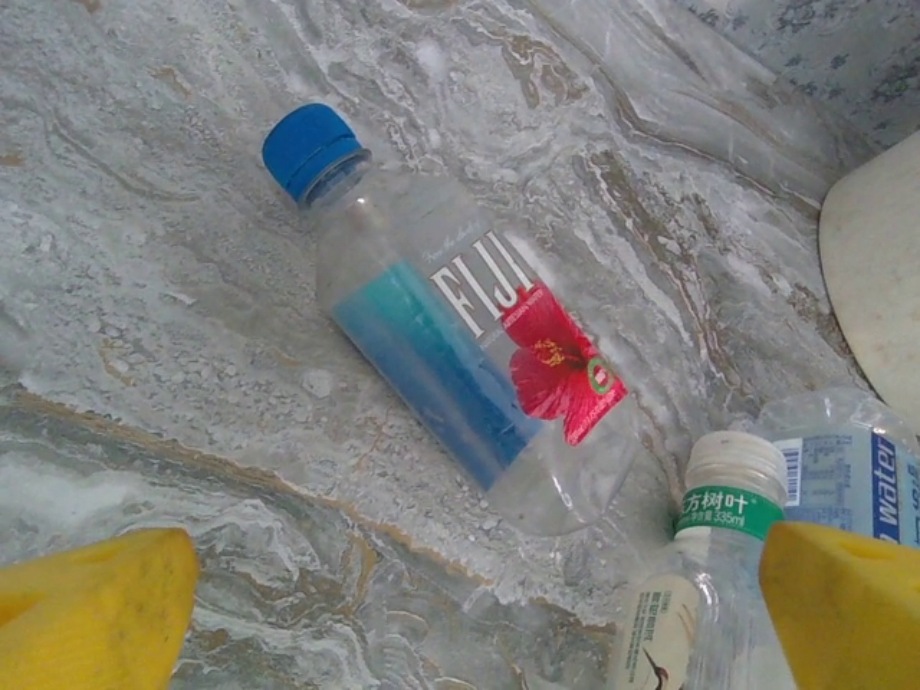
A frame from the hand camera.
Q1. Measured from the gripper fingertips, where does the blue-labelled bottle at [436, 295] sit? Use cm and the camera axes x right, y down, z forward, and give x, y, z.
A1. -1.1, -5.0, 7.7

